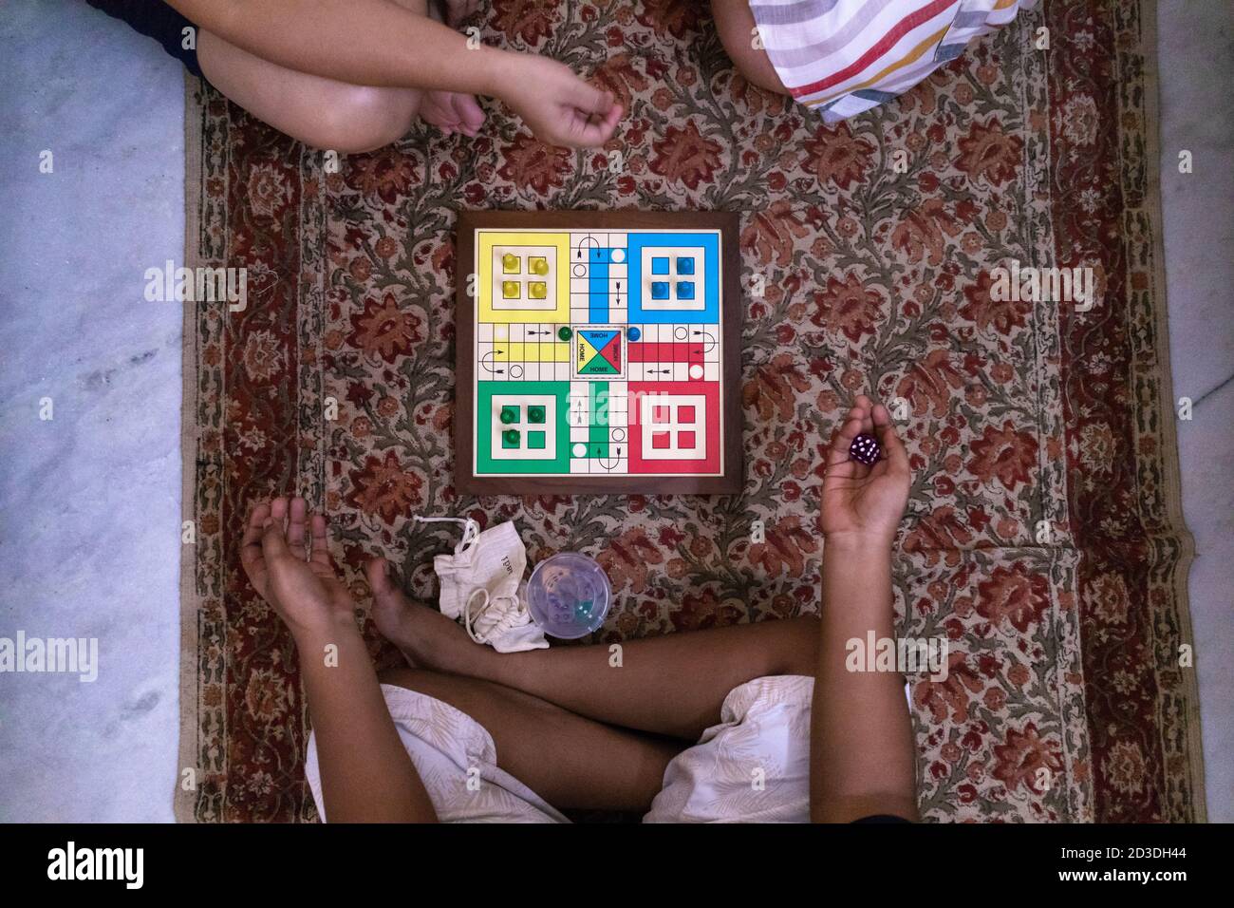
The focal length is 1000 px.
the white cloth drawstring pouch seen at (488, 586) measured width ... 10.0 centimeters
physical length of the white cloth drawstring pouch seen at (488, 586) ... 15.6 centimeters
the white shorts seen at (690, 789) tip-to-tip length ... 47.9 centimeters
